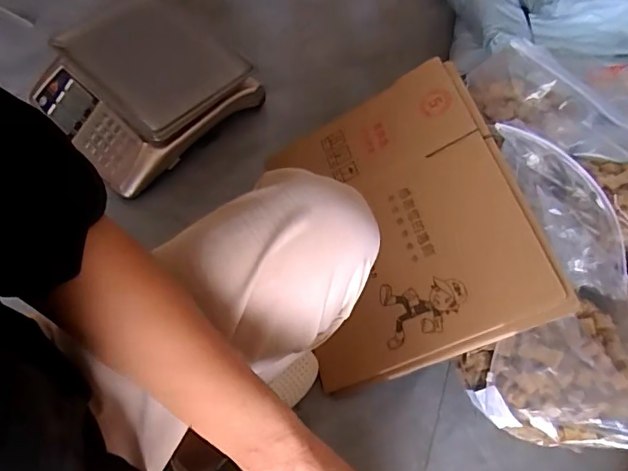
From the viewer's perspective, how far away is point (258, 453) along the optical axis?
13.59 inches

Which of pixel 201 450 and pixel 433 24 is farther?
pixel 433 24

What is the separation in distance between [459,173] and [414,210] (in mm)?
86

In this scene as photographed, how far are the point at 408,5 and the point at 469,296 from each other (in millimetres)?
720

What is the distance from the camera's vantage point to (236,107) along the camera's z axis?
2.980 feet

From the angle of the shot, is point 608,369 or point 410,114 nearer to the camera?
point 608,369

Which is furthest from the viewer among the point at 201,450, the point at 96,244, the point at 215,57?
the point at 215,57

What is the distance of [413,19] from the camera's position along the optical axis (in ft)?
3.483

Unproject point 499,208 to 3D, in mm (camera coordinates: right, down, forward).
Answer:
(262, -38, 693)

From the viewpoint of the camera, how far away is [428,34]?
1.048 metres

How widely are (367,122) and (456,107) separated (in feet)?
0.489

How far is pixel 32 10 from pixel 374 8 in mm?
768

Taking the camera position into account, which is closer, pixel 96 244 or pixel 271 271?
pixel 96 244

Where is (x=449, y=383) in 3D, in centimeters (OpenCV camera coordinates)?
(20.4, 22.3, 73.7)

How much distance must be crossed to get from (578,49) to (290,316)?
33.97 inches

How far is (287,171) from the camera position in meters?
0.441

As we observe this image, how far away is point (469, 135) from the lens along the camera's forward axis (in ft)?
2.387

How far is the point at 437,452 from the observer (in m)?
0.699

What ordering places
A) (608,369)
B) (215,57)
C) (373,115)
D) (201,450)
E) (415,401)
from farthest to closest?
(215,57), (373,115), (415,401), (201,450), (608,369)

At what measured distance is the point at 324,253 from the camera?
39.5 cm

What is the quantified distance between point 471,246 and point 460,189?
0.091 metres

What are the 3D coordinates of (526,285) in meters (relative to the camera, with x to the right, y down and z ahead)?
(0.272, 0.065, 0.628)

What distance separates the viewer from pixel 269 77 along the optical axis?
44.62 inches
